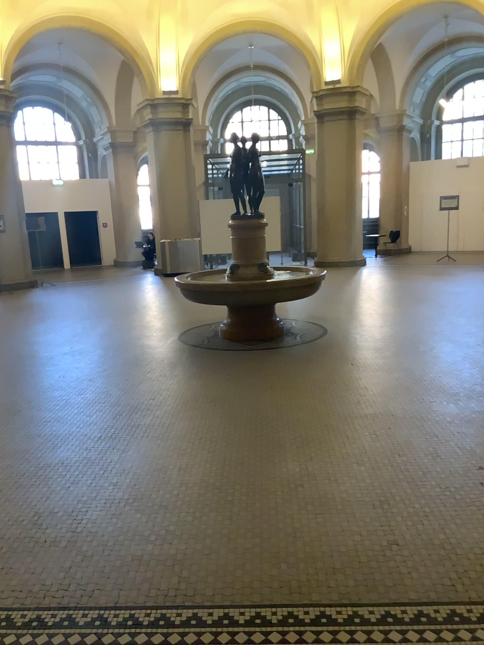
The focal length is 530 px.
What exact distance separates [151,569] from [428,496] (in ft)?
4.85

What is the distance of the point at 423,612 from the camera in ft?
6.70

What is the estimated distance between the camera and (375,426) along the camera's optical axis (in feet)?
12.5

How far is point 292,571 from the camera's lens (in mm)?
2303

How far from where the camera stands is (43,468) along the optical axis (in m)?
3.38

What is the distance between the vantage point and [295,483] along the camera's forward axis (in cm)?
306

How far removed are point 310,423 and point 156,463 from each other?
1.19 m

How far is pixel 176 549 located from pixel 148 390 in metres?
2.42

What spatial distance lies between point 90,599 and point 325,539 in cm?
107

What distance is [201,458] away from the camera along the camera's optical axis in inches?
136

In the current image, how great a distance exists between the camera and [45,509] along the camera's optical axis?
9.52ft

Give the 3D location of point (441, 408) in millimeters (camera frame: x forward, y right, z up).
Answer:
(4070, 1523, -706)

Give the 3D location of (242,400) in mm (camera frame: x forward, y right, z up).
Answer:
(4484, 9, -714)

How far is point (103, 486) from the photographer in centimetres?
312

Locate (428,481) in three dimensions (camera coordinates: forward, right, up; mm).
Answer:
(2992, 1049, -928)

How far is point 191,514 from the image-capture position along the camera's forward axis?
279 centimetres
